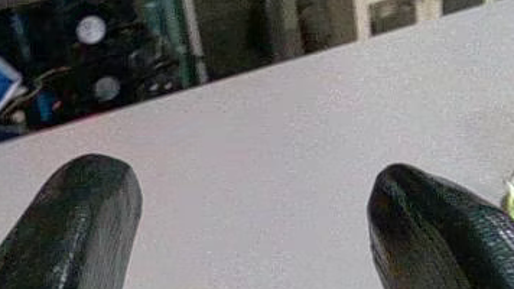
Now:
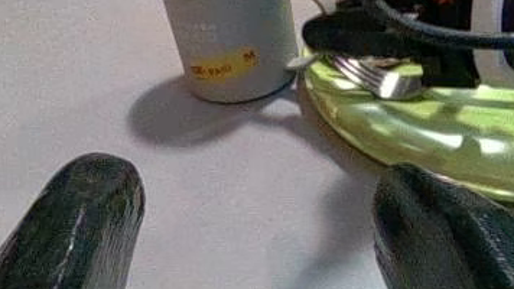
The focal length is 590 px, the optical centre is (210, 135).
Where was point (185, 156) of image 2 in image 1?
hidden
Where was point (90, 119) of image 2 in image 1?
[298, 207]
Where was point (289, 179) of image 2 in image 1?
out of view
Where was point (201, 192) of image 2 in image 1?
hidden
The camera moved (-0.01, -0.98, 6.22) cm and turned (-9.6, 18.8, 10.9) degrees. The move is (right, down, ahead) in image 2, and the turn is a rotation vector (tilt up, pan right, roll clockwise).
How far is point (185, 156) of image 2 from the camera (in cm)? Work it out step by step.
Same point in image 1: hidden, so can't triangulate
Estimated depth: about 33.8 cm
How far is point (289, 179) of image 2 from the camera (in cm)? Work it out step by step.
Same point in image 1: out of view, so can't triangulate
Estimated depth: about 30.6 cm
